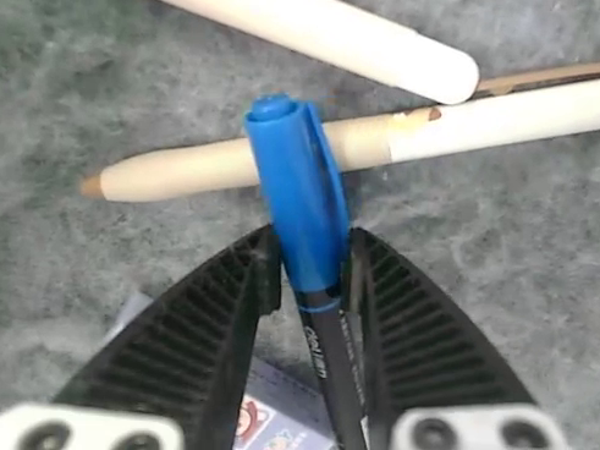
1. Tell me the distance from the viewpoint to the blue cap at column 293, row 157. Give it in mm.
Depth: 108 mm.
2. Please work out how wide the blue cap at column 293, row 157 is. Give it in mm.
I'd say 17 mm.
